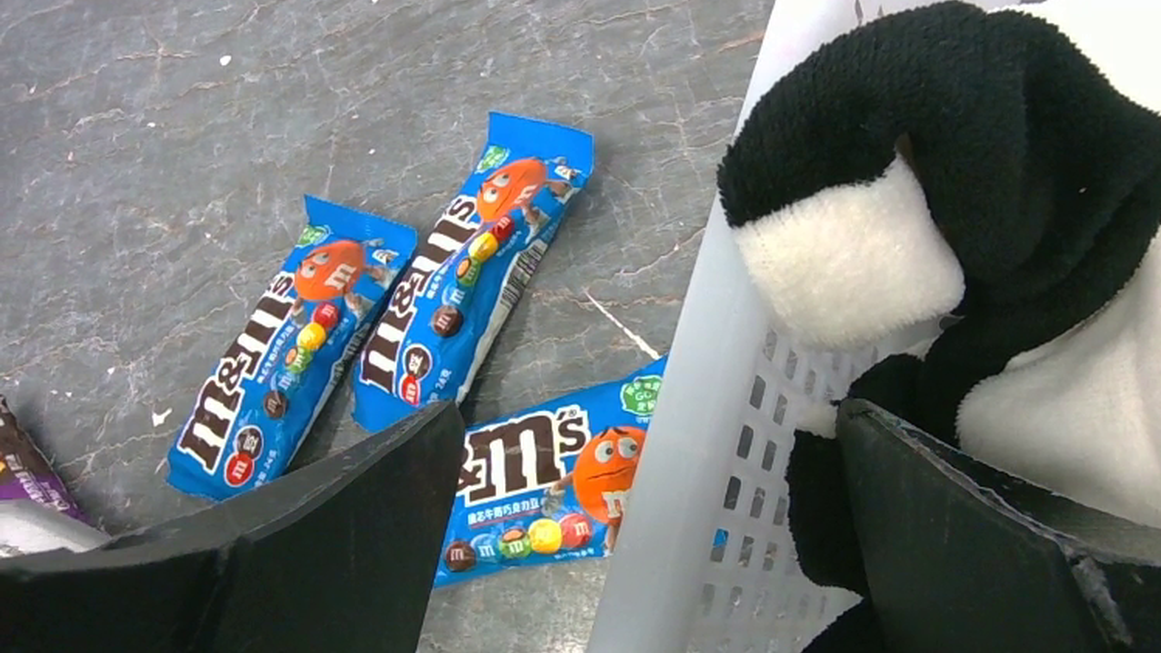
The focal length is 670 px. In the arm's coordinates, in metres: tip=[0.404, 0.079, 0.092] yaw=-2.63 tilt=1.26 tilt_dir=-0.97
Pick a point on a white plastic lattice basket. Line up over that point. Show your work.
White plastic lattice basket: pixel (682, 430)
Going straight down, the gripper lands at: (716, 471)
Offset right in the picture ≈ 0.013 m (measured in the arm's xy plane; from this camera angle, the point appears left of the landing spot)
Offset up in the picture ≈ -0.009 m (measured in the arm's xy plane; from this camera angle, the point appears above the landing spot)
Picture right, in the arm's axes = (cos(yaw), sin(yaw)) = (cos(-2.63), sin(-2.63)) = (-0.872, -0.490)
Picture up, in the arm's axes = (-sin(yaw), cos(yaw)) = (0.490, -0.872)
Move = offset right × picture right + offset up × picture up = 0.013 × (-0.872, -0.490) + (-0.009) × (0.490, -0.872) = (-0.016, 0.001) m
Target = tip + move = (0.404, 0.079) + (-0.016, 0.001) = (0.388, 0.080) m
Distance to move = √((-0.016)² + 0.001²) = 0.016 m
Lined up before the move (within 0.02 m)? 0.016 < 0.02, so yes
